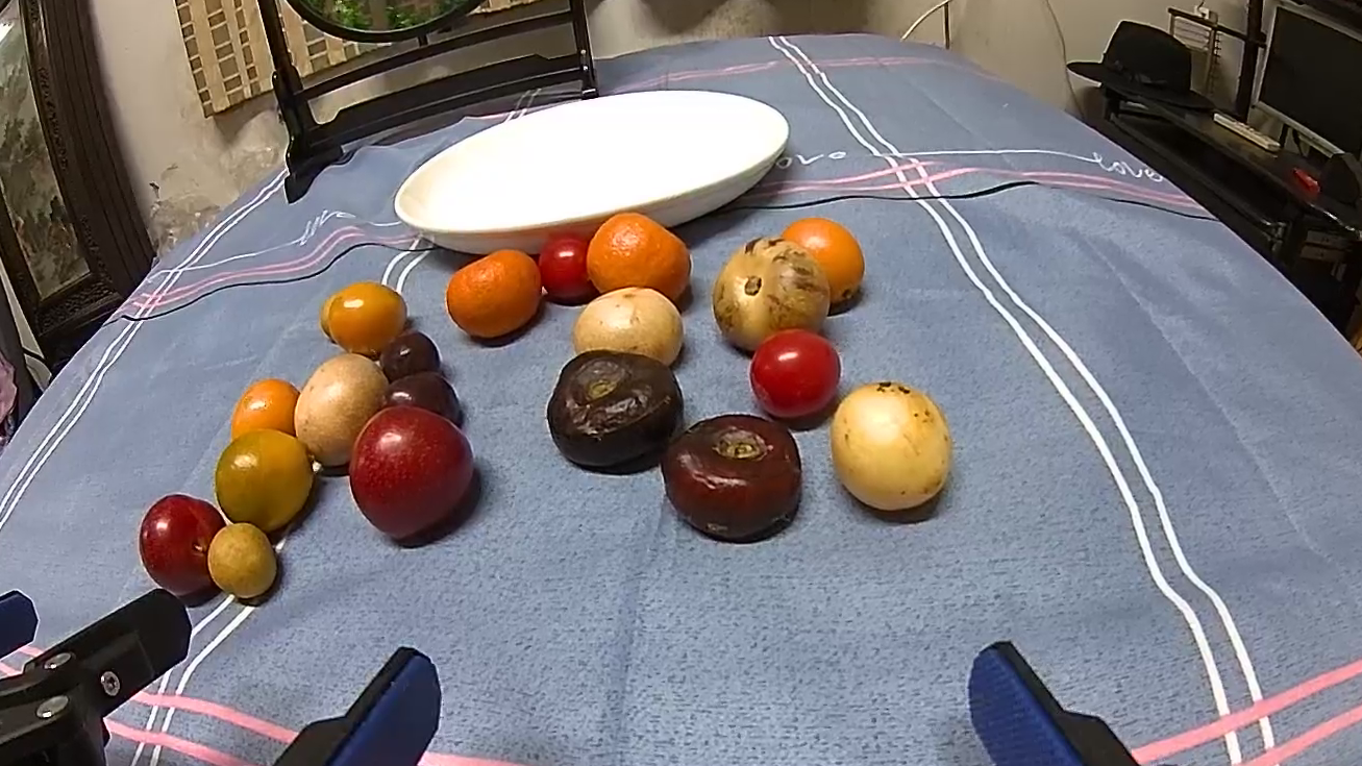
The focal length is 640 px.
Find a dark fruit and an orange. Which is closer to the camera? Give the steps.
Dark fruit: pixel (735, 468), depth ≈ 18.1 cm
Orange: pixel (630, 251), depth ≈ 25.1 cm
Comparison: 18.1 < 25.1
Closer to the camera: dark fruit
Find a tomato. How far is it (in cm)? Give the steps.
Position in the image: (793, 369)
Endpoints: (750, 374), (839, 374)
Span in the image = 839 - 750 = 89 px
True span ≈ 2.9 cm
Depth = focal length × true span / span in the image = 640 × 2.9 / 89 = 20.9 cm
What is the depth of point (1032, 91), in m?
1.114
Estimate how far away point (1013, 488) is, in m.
0.182
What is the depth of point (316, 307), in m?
0.328
